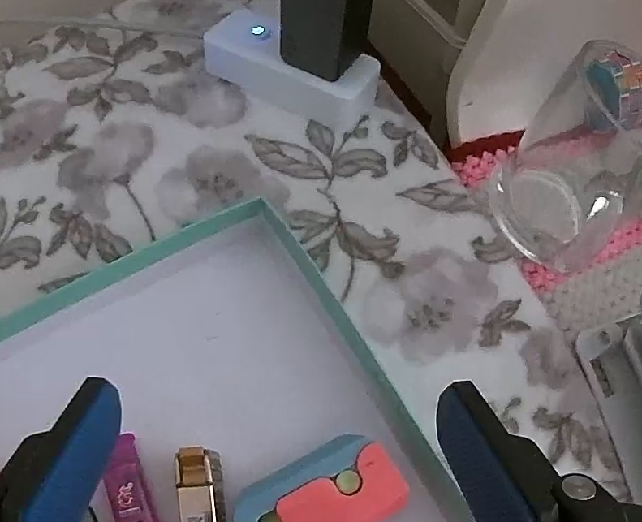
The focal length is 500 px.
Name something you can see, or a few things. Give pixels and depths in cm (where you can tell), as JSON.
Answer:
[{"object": "teal-rimmed tray", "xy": [120, 274], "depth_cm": 23.1}, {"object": "tipped glass", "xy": [591, 157]}, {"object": "black adapter", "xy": [322, 19], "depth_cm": 25.1}, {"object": "coral-and-teal case", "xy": [323, 502], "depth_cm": 18.8}]

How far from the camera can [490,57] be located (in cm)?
26.7

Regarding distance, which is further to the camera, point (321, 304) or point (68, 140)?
point (68, 140)

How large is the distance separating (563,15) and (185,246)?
10.39 inches

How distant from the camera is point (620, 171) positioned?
19.5cm

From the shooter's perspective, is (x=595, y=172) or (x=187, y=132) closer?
(x=595, y=172)

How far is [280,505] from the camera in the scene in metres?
0.187

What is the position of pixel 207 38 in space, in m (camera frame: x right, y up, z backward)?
(-0.074, 0.150, -0.306)

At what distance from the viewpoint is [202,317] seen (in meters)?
0.244

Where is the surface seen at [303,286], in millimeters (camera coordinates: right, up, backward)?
(-9, -13, -254)

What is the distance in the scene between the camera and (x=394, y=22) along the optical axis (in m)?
0.402

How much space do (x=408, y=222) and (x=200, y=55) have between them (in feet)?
0.647

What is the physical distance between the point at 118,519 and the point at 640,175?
10.96 inches

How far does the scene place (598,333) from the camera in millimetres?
246

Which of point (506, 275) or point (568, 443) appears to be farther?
point (506, 275)

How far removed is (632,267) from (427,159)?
0.522 feet

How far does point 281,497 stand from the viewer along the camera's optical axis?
189 mm

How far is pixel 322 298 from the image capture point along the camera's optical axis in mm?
233
